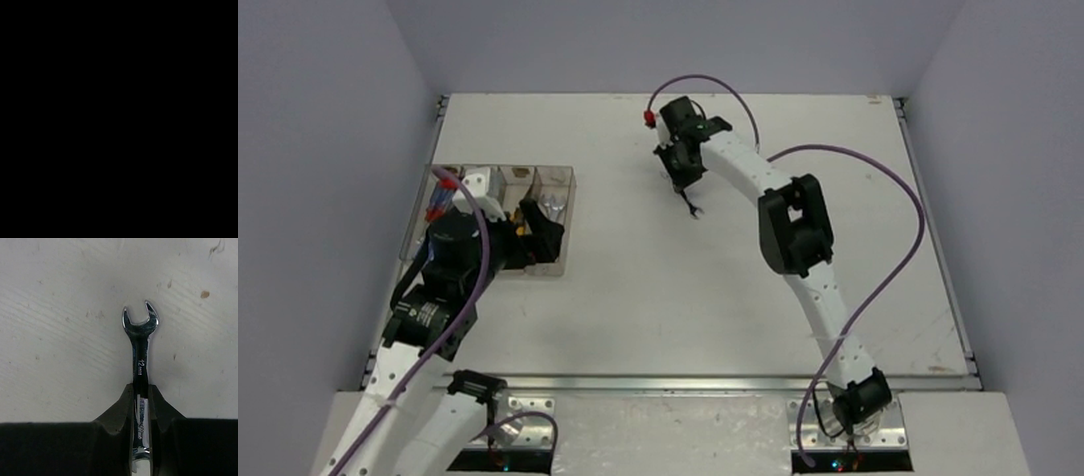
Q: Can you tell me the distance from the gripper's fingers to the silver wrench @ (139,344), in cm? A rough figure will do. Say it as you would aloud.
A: Four centimetres.
